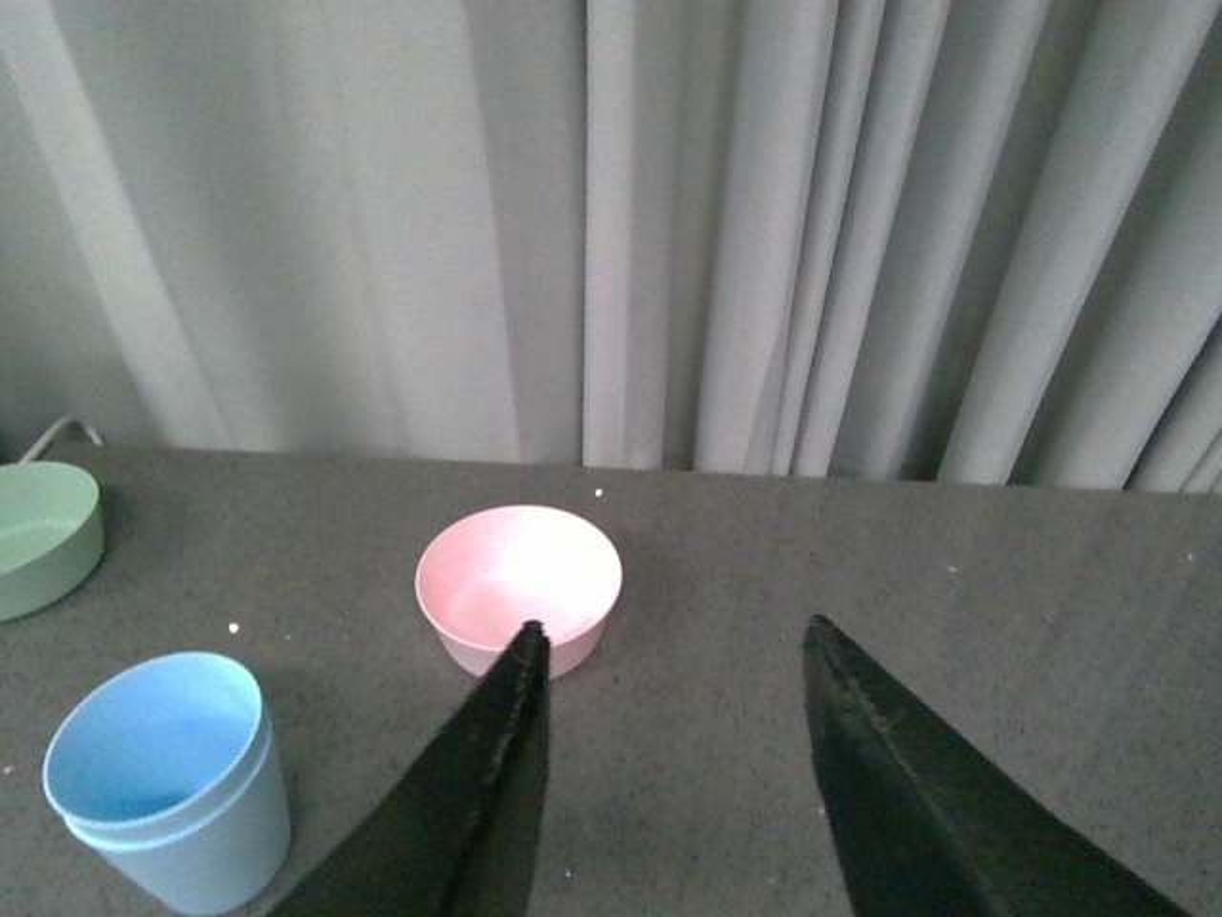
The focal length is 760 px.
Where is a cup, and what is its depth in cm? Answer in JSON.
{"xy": [163, 774], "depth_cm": 33.0}
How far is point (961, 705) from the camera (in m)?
0.434
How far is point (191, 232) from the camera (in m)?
0.508
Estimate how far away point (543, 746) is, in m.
0.088
